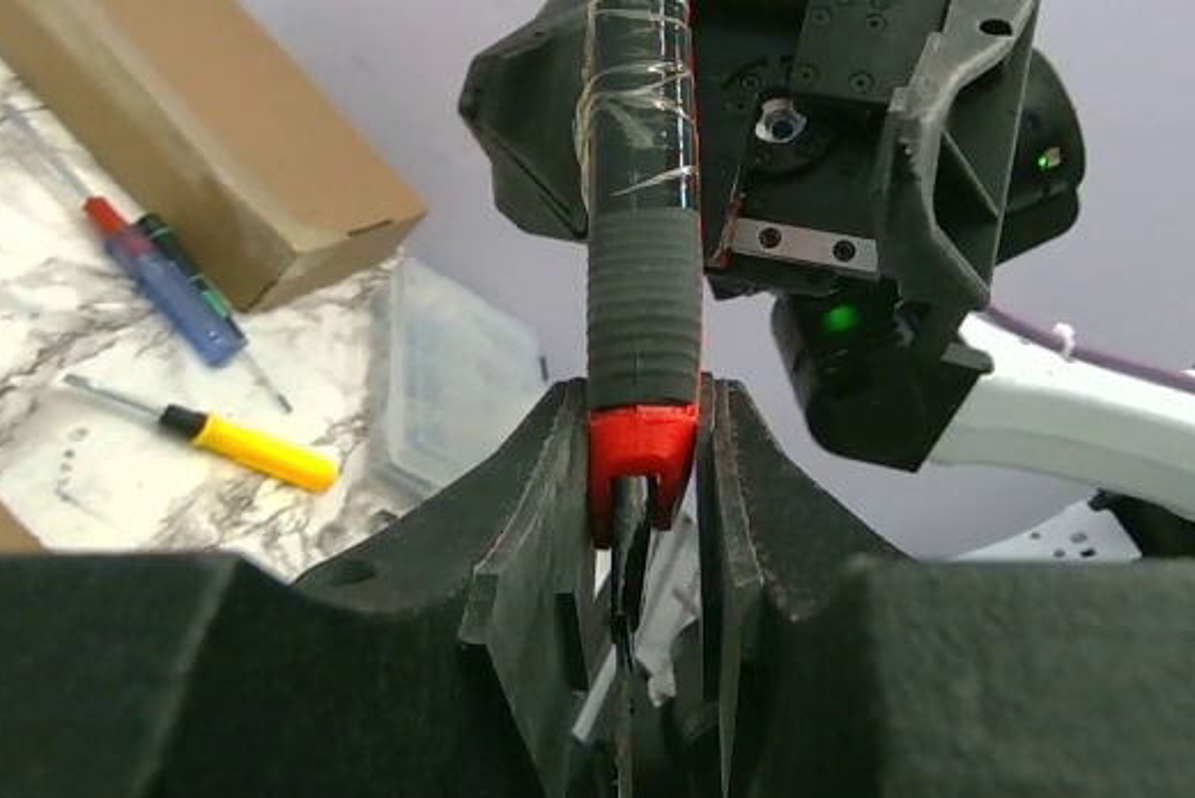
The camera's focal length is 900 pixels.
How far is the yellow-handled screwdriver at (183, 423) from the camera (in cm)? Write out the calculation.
True size ~ 14.6 cm
Endpoints: (62, 379), (334, 479)
Size in pixels = sqrt((334 - 62)**2 + (479 - 379)**2) = 290 px
Distance = focal length * true size / size in pixels = 900 * 14.6 / 290 = 45.3 cm
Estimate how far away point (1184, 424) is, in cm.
40.2
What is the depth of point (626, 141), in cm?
14.5
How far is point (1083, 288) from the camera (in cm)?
71.9
